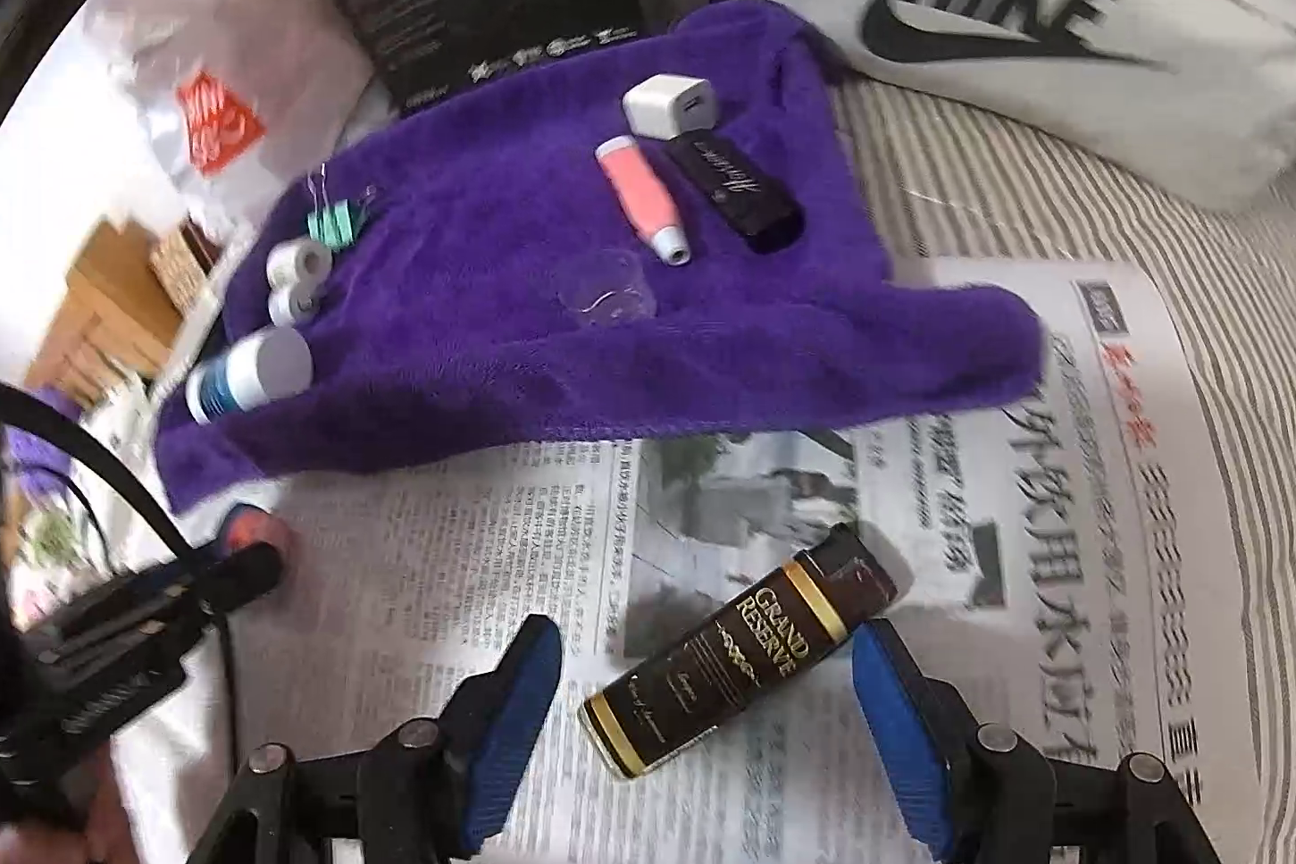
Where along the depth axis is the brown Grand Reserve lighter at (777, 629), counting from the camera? Roughly 0.119 m.
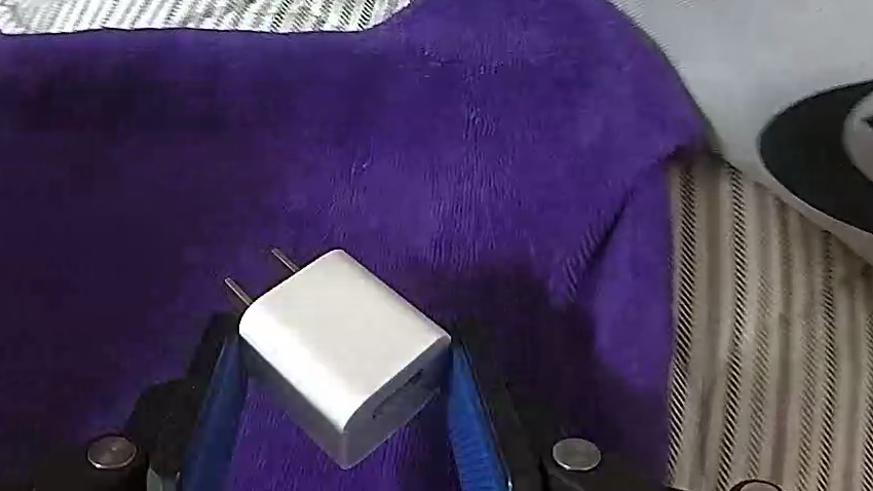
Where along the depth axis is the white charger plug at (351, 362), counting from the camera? Roughly 0.102 m.
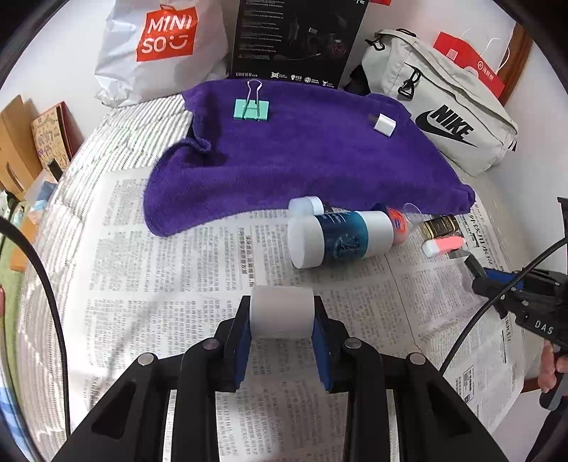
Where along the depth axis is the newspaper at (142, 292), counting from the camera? Roughly 0.129 m.
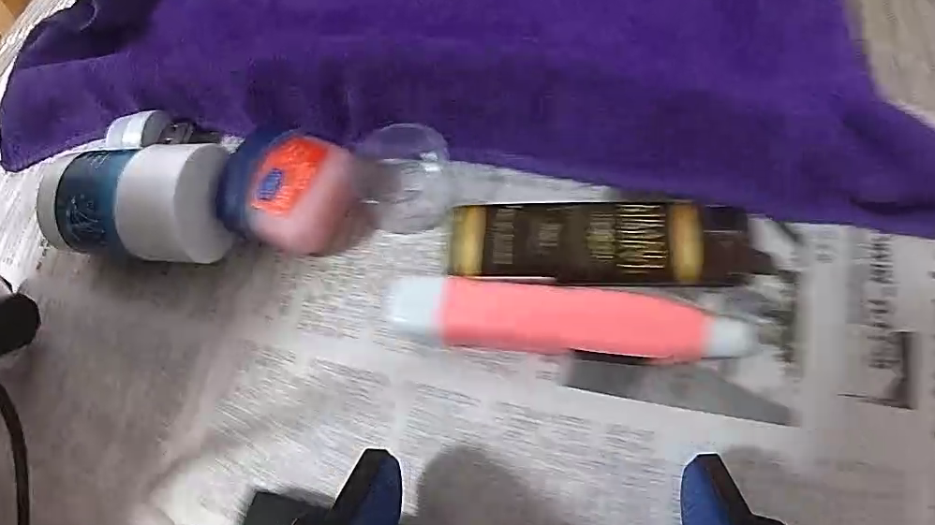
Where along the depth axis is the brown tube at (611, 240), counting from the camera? Roughly 0.145 m.
